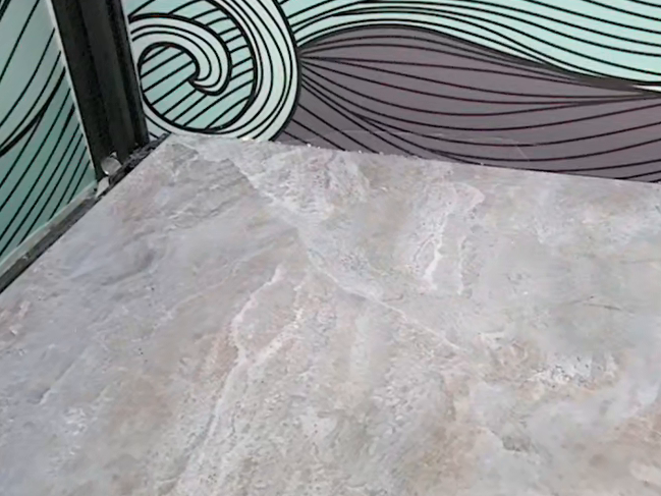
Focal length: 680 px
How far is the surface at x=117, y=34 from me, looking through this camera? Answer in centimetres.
Approximately 54.2cm.
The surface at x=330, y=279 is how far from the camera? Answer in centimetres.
Maybe 41.3cm.
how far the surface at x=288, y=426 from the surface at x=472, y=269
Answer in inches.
Somewhere around 5.6in.
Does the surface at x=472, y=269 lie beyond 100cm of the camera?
No
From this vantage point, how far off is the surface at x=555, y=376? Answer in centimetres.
32.7cm.
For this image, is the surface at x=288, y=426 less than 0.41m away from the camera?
Yes
